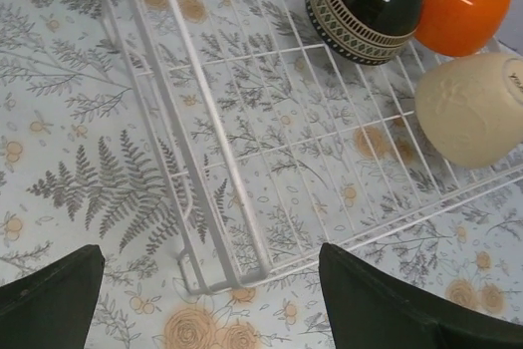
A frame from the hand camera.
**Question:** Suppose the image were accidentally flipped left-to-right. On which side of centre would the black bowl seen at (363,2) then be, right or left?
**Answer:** left

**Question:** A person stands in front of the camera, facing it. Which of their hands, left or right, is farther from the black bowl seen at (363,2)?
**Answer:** right

